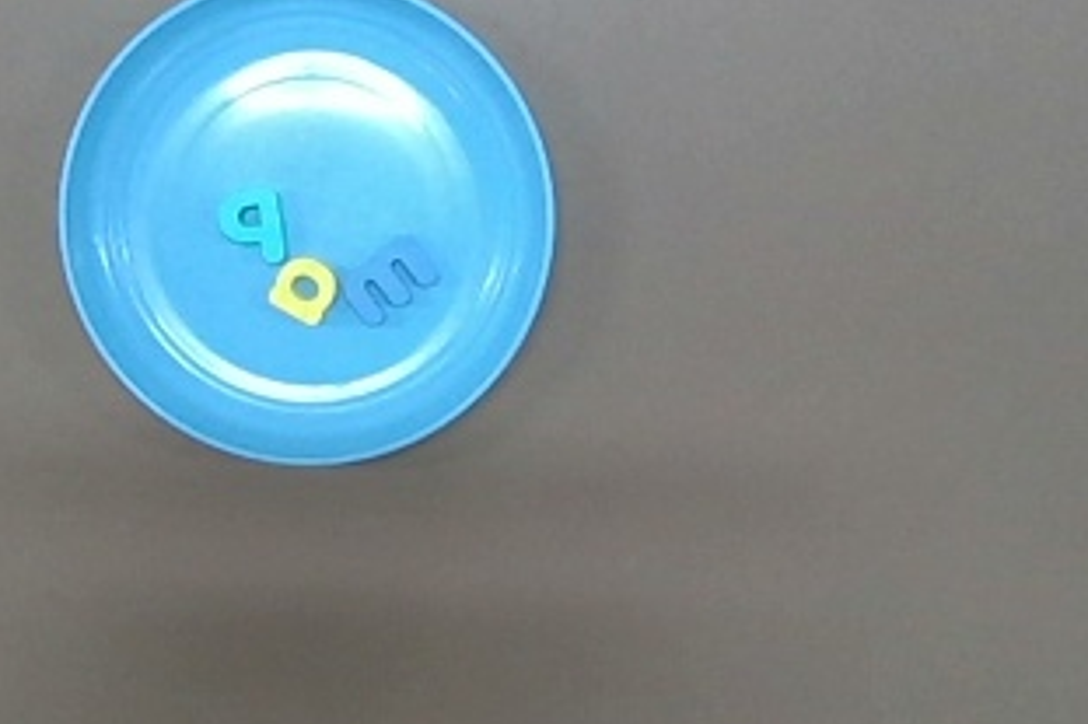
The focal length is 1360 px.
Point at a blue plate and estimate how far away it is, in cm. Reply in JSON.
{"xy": [302, 190], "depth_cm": 56.0}
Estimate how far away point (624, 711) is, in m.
0.589
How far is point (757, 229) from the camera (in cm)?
56.8
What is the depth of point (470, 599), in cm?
58.3
